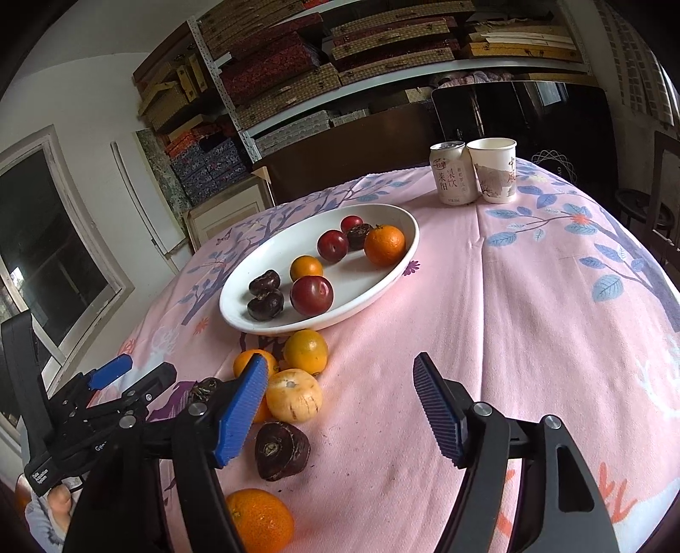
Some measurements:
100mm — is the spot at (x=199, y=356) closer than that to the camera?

no

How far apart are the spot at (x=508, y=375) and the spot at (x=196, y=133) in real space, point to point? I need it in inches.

Around 71.6in.

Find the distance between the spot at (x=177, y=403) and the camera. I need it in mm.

236mm, roughly.

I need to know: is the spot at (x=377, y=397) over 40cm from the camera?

no

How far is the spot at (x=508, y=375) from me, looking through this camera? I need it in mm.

That's 142mm.

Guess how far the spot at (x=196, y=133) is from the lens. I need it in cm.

123.8cm, roughly.

